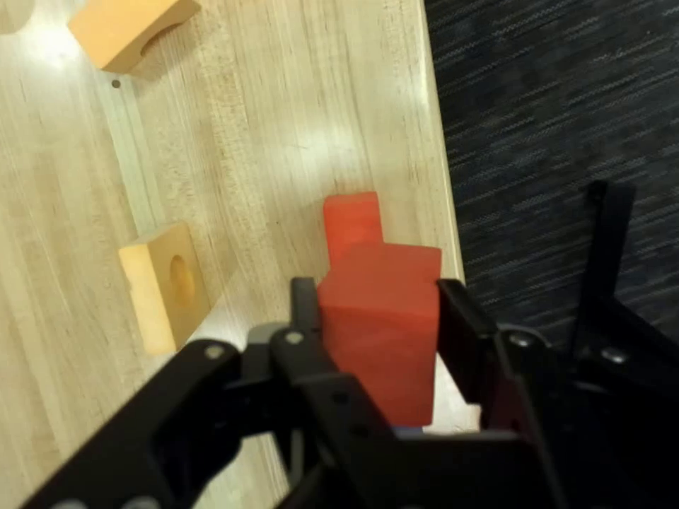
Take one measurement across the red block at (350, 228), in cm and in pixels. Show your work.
Physical size ≈ 3.6 cm
Edge pixels: (325, 232), (380, 225)
Size in pixels = √((380 - 325)² + (232 - 225)²) = 55 px
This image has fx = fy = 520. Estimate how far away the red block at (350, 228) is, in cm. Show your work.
Distance = focal length × physical size / size in pixels = 520 × 3.6 / 55 = 34.0 cm
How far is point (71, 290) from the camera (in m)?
0.430
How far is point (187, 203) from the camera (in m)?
0.394
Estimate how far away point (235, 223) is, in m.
0.391
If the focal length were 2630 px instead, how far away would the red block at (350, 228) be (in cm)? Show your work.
Distance = focal length × physical size / size in pixels = 2630 × 3.6 / 55 = 172.1 cm
